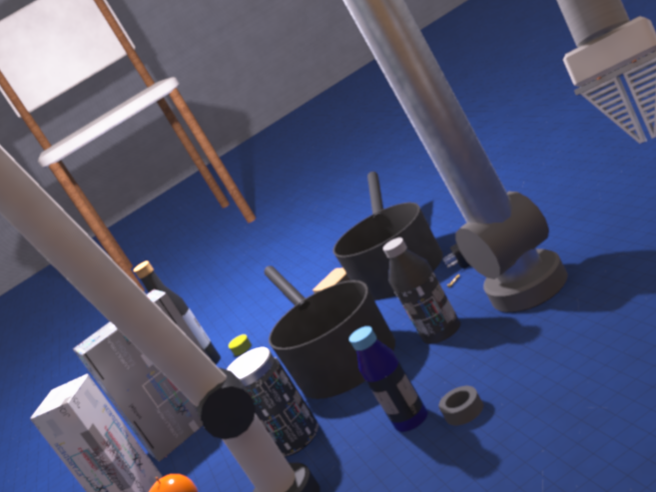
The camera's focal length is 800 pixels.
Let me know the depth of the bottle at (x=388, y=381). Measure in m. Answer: Approximately 0.968m
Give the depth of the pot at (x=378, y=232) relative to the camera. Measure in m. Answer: Approximately 1.491m
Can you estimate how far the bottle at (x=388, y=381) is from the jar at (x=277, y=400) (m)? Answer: Approximately 0.167m
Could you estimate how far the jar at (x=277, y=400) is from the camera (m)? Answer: Approximately 1.050m
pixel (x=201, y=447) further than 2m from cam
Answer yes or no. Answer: No
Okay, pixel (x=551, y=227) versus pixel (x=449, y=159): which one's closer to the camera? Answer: Pixel (x=449, y=159)
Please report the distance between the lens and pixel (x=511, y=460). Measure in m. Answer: Approximately 0.850m
